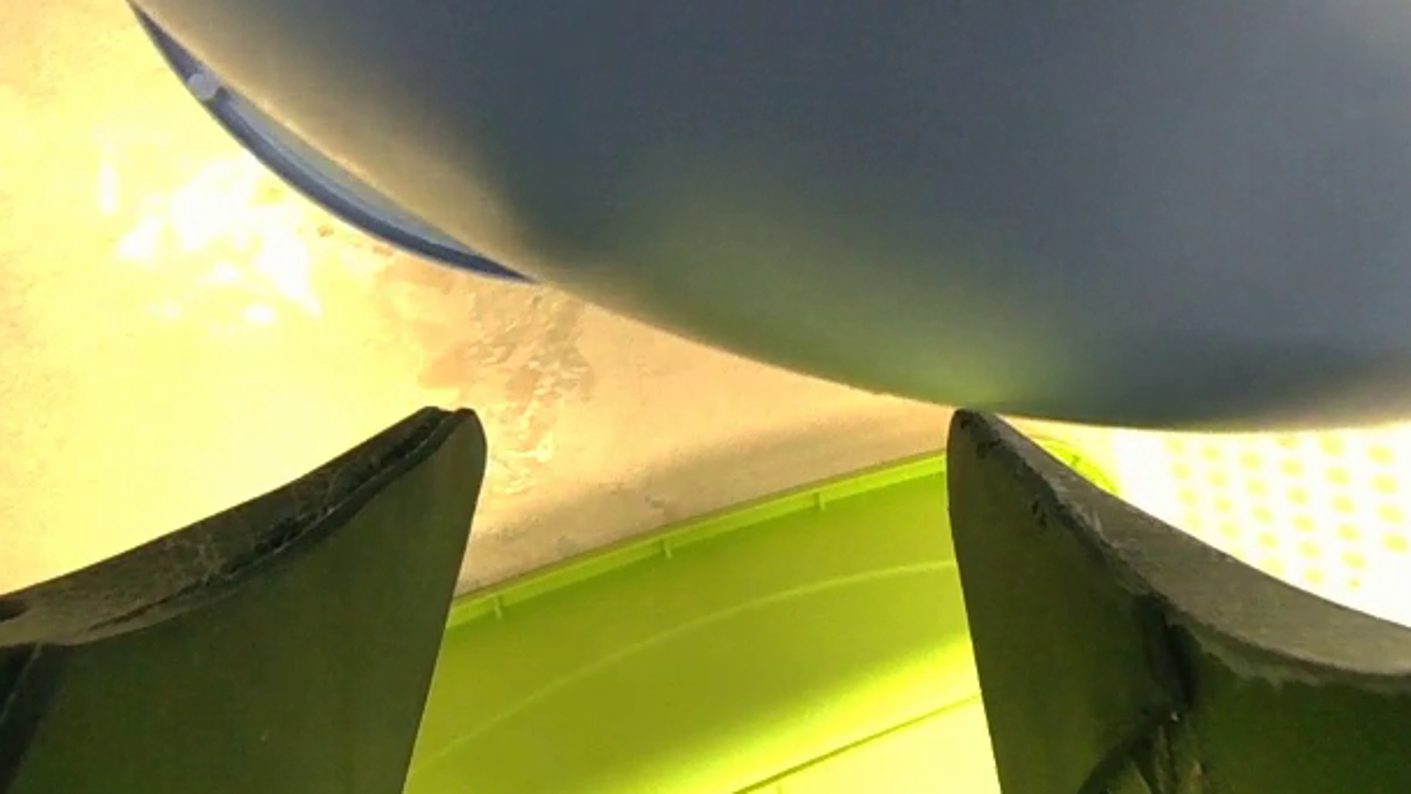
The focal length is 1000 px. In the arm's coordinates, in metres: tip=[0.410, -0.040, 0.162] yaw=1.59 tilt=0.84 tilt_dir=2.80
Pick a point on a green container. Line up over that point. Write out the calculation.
Green container: at (729, 665)
Going straight down, the gripper lands at: (541, 313)
Error right in the picture ≈ 0.037 m
Error up in the picture ≈ -0.087 m
Picture right, in the arm's axes = (cos(yaw), sin(yaw)) = (cos(1.59), sin(1.59)) = (-0.019, 1.000)
Picture up, in the arm's axes = (-sin(yaw), cos(yaw)) = (-1.000, -0.019)
Move = error right × picture right + error up × picture up = 0.037 × (-0.019, 1.000) + (-0.087) × (-1.000, -0.019) = (0.086, 0.039) m
Target = tip + move = (0.410, -0.040) + (0.086, 0.039) = (0.496, -0.001) m
Distance to move = √(0.086² + 0.039²) = 0.094 m
Lined up to begin with (within 0.02 m)? 0.094 ≥ 0.02, so no
